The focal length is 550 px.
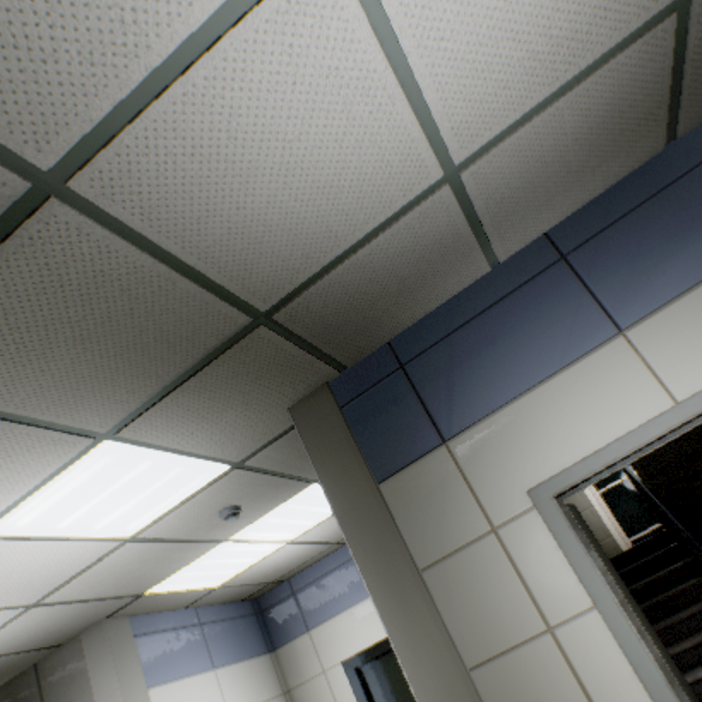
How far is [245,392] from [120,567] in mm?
2199

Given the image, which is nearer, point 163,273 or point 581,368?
point 163,273

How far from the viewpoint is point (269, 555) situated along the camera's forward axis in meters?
5.52

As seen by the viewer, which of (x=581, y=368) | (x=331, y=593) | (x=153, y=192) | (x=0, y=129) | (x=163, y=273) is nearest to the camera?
(x=0, y=129)

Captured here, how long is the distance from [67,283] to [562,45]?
1.88m

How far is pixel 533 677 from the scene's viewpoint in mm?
2210

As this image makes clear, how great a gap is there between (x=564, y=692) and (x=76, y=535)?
291 centimetres

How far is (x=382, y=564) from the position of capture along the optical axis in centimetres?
267

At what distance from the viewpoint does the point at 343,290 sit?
2.58 metres

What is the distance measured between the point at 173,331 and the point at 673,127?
249cm

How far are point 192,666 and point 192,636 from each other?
33 centimetres

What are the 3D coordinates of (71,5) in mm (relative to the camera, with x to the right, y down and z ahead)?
(-618, -757, 1391)

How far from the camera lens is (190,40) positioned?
1.55 metres

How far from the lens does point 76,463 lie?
9.22ft

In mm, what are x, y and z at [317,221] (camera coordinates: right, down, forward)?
(-118, -478, 2191)

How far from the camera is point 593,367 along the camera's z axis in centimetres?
255

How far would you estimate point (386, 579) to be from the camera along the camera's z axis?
2631 millimetres

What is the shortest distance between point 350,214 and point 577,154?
1.11m

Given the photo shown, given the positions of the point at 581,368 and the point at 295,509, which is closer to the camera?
the point at 581,368

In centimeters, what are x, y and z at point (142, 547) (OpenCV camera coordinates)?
(-151, 145, 397)

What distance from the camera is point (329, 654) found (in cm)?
615

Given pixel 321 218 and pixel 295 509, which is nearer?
pixel 321 218

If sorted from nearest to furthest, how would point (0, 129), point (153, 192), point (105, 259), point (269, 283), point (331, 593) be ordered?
1. point (0, 129)
2. point (153, 192)
3. point (105, 259)
4. point (269, 283)
5. point (331, 593)
